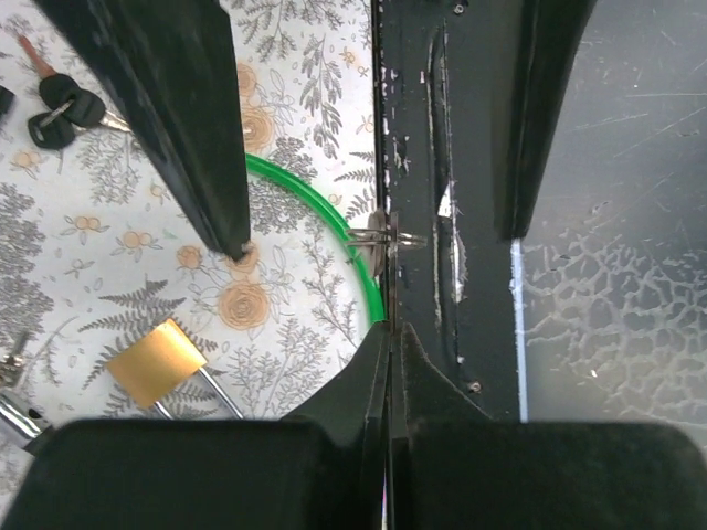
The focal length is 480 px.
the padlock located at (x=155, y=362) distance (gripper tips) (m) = 0.276
